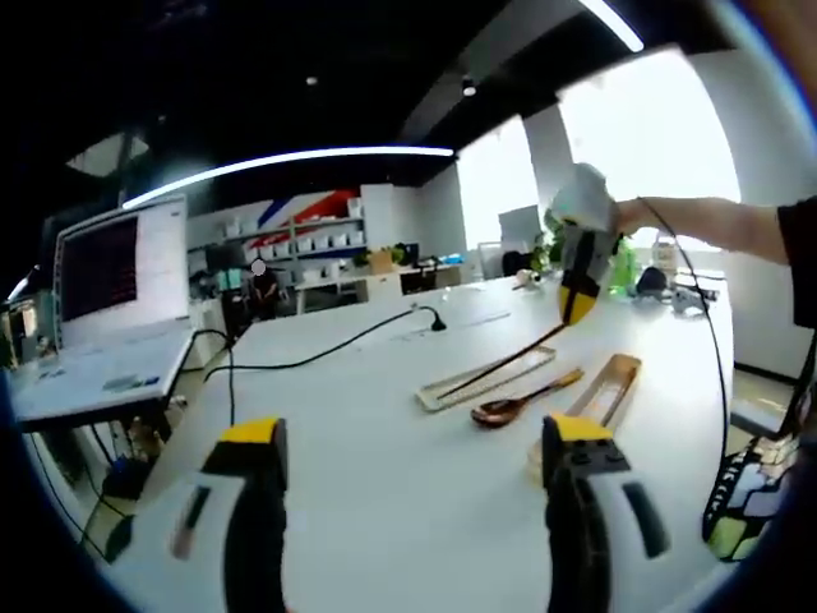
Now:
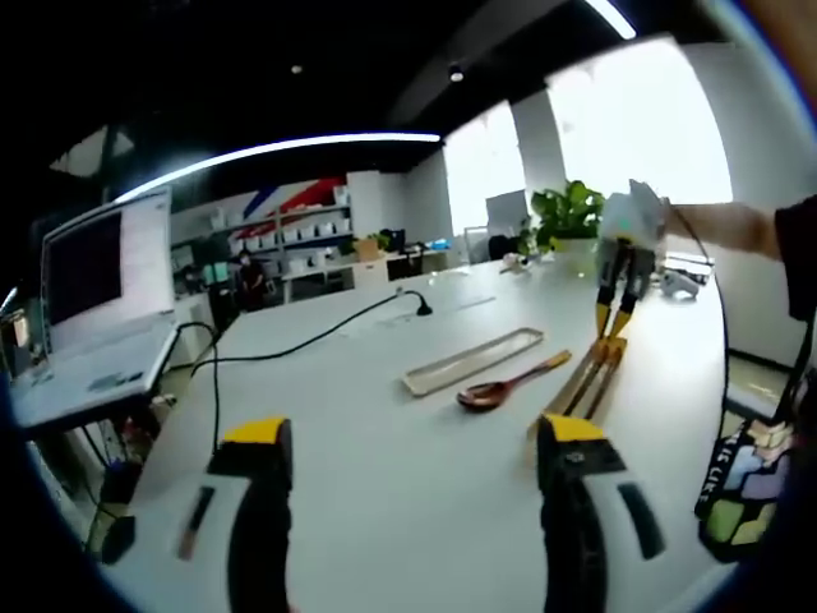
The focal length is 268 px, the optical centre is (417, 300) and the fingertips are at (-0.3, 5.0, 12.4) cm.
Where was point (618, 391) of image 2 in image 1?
[629, 408]
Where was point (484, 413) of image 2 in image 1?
[497, 429]
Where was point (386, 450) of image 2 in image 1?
[398, 462]
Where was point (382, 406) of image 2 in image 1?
[395, 420]
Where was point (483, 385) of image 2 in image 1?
[496, 401]
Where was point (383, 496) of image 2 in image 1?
[394, 506]
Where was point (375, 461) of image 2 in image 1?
[387, 473]
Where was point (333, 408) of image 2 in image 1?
[346, 419]
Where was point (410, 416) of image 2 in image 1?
[423, 431]
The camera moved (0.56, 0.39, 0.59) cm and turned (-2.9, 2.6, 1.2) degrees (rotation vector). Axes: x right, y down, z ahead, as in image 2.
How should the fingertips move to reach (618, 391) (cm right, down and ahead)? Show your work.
In image 1: (629, 408)
Lens distortion: too large to triangulate
Estimated depth ~ 21.9 cm
Right of the camera ~ 22.0 cm
Down from the camera ~ 9.9 cm
Offset = (right, down, depth) - fingertips = (22.0, 9.9, 21.9) - (-0.3, 5.0, 12.4) = (22.3, 4.9, 9.5) cm
Between the fingers? no
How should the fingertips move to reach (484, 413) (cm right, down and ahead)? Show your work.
In image 1: (497, 429)
Lens distortion: too large to triangulate
Estimated depth ~ 24.7 cm
Right of the camera ~ 6.7 cm
Down from the camera ~ 11.3 cm
Offset = (right, down, depth) - fingertips = (6.7, 11.3, 24.7) - (-0.3, 5.0, 12.4) = (7.0, 6.3, 12.3) cm
Between the fingers? no
